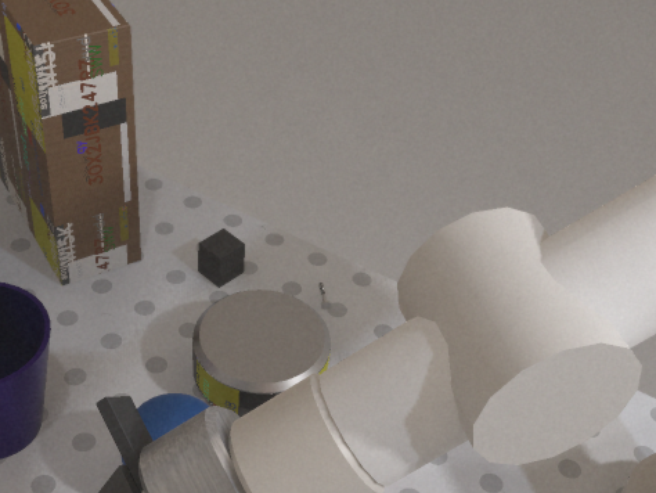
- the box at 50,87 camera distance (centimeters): 59
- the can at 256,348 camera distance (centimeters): 62
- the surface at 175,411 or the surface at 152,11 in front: surface at 175,411
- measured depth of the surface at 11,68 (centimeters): 62
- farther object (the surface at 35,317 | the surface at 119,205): surface at 119,205
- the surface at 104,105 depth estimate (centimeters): 61
